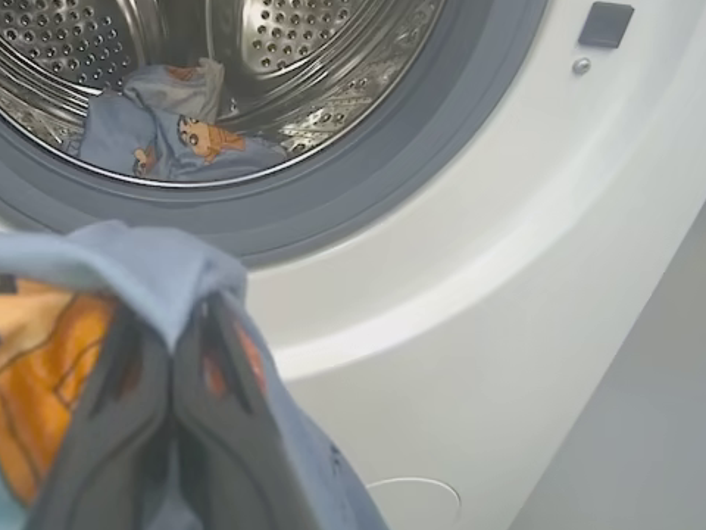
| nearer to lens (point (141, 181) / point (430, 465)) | point (141, 181) |
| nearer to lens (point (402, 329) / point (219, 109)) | point (402, 329) |
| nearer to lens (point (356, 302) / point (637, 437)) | point (356, 302) |
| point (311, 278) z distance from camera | 43.0 cm |
